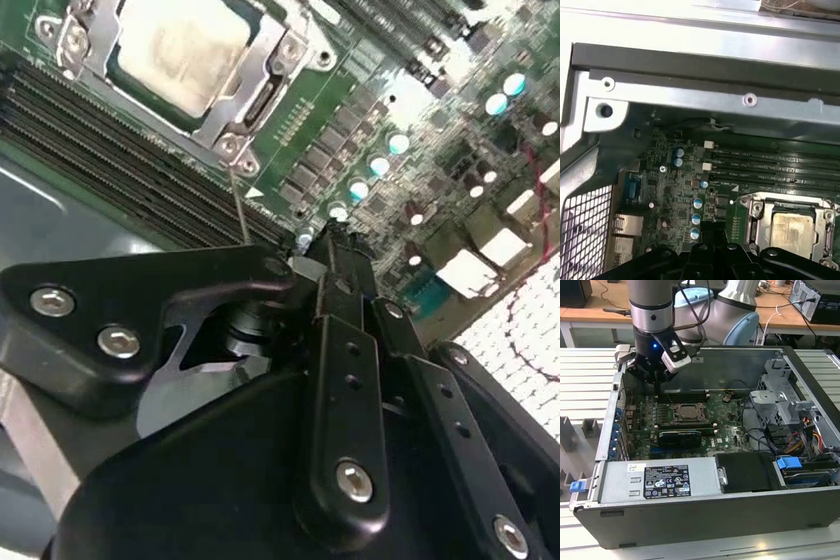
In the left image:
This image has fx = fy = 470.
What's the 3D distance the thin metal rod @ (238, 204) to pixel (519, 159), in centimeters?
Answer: 12.7 cm
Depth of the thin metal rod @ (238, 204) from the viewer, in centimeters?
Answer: 21.5 cm
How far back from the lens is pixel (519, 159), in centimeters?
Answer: 19.5 cm
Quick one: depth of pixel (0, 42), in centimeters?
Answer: 19.0 cm
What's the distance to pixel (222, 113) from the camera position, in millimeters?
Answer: 191 mm
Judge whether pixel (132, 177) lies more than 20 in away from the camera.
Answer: no
